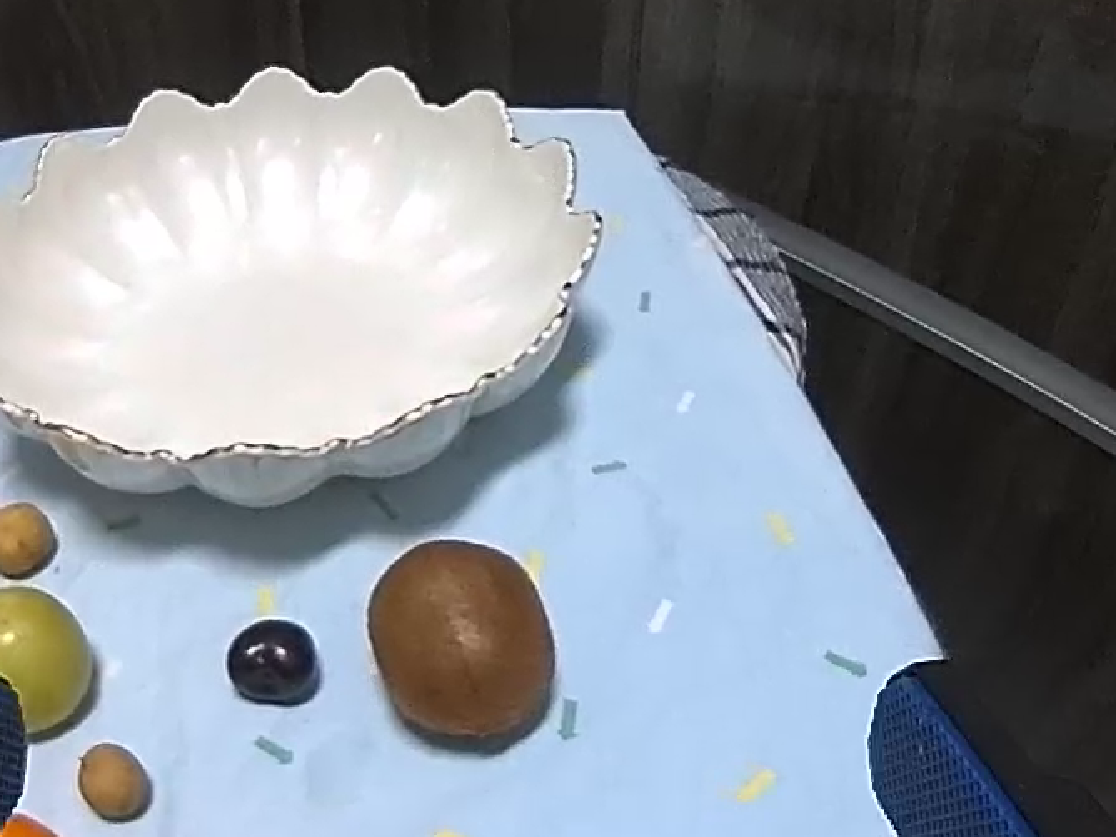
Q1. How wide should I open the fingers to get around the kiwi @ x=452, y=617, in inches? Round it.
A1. 2 inches

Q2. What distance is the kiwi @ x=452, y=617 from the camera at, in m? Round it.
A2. 0.30 meters

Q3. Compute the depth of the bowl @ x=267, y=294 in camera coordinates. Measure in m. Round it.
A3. 0.49 meters

